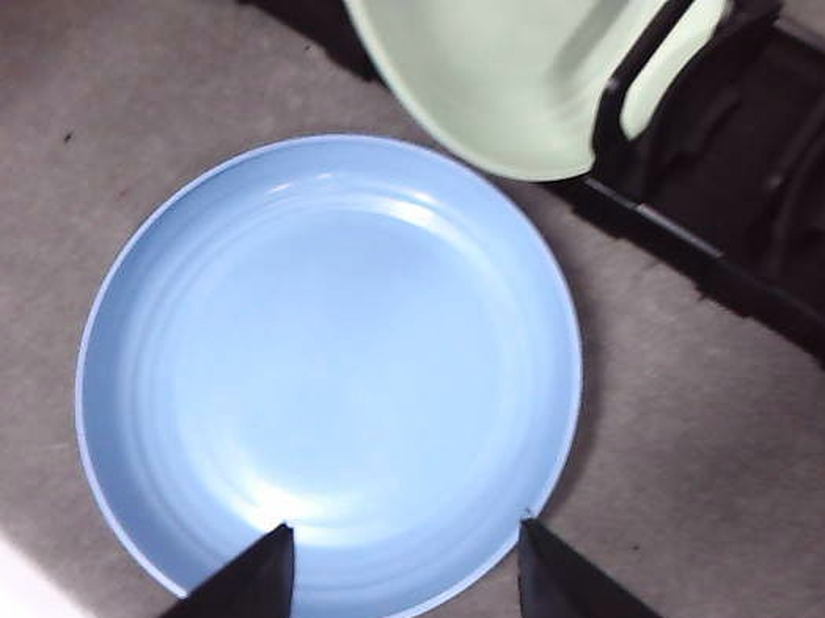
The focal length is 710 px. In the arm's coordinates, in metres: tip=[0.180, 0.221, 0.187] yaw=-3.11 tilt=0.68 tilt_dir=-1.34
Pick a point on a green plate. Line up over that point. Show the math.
Green plate: at (516, 79)
Spot straight below the gripper: (464, 568)
Error right in the image ≈ 0.025 m
Error up in the image ≈ 0.186 m
Image right, in the arm's axes = (cos(yaw), sin(yaw)) = (cos(-3.11), sin(-3.11)) = (-1.000, -0.032)
Image up, in the arm's axes = (-sin(yaw), cos(yaw)) = (0.032, -1.000)
Move = error right × image right + error up × image up = 0.025 × (-1.000, -0.032) + 0.186 × (0.032, -1.000) = (-0.019, -0.187) m
Target = tip + move = (0.180, 0.221) + (-0.019, -0.187) = (0.161, 0.034) m
Length of the move = √((-0.019)² + (-0.187)²) = 0.188 m
Lined up before moving (within 0.02 m)? 0.188 ≥ 0.02, so no
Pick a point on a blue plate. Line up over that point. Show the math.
Blue plate: at (327, 378)
Spot straight below the gripper: (464, 568)
Error right in the image ≈ -0.058 m
Error up in the image ≈ 0.078 m
Image right, in the arm's axes = (cos(yaw), sin(yaw)) = (cos(-3.11), sin(-3.11)) = (-1.000, -0.032)
Image up, in the arm's axes = (-sin(yaw), cos(yaw)) = (0.032, -1.000)
Move = error right × image right + error up × image up = -0.058 × (-1.000, -0.032) + 0.078 × (0.032, -1.000) = (0.060, -0.076) m
Target = tip + move = (0.180, 0.221) + (0.060, -0.076) = (0.240, 0.145) m
Length of the move = √(0.060² + (-0.076)²) = 0.097 m
Lined up before moving (within 0.02 m)? 0.097 ≥ 0.02, so no
